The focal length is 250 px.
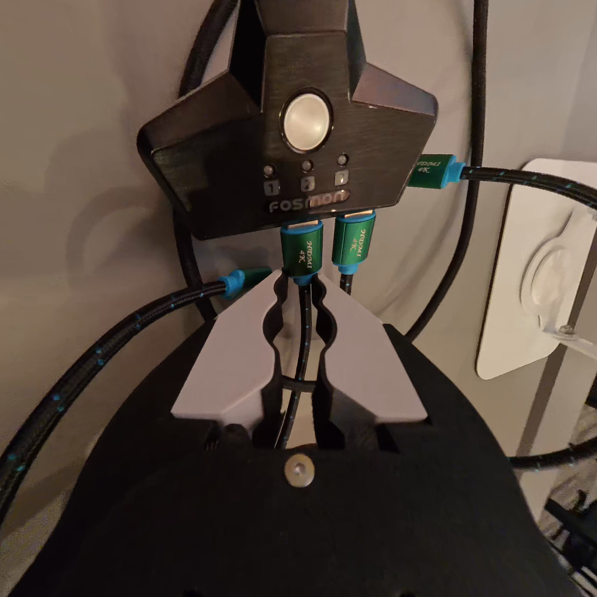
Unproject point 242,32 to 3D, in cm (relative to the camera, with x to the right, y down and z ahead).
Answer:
(-1.4, -6.9, 6.4)

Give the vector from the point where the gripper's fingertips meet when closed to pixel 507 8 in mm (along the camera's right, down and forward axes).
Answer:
(145, -187, 22)

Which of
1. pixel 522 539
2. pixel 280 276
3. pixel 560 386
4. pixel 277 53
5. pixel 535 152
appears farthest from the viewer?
pixel 560 386

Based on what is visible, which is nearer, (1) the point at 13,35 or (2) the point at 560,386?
(1) the point at 13,35

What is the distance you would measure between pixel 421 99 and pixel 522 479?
0.616m

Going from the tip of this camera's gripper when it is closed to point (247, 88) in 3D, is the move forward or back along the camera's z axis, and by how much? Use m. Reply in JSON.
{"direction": "back", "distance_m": 0.082}

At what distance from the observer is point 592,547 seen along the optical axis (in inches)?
65.22

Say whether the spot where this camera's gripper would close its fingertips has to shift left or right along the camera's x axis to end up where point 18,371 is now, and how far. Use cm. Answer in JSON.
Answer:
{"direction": "left", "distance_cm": 13.6}

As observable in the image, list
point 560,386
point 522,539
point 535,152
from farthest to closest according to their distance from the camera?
point 560,386 → point 535,152 → point 522,539

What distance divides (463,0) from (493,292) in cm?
22.4

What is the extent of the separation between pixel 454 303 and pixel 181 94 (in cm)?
25.5

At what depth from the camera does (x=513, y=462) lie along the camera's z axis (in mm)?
135

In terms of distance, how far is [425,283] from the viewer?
214 mm

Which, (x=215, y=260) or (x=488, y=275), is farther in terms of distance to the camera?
(x=488, y=275)

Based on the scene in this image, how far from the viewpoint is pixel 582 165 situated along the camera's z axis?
250 millimetres

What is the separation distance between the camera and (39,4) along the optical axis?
0.095 m

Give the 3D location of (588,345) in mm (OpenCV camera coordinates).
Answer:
(310, 50, 268)

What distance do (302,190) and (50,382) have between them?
157 millimetres

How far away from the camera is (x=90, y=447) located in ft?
0.471

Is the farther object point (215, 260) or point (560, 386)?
point (560, 386)

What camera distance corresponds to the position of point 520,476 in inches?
16.67

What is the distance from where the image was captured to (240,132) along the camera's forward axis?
0.076 m

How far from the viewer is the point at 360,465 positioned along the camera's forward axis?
50 mm

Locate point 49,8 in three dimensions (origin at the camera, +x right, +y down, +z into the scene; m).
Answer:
(-0.096, -0.112, 0.096)

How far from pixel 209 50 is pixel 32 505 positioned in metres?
0.254

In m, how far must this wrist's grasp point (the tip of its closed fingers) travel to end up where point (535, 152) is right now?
0.251

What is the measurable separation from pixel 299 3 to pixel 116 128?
0.097 m
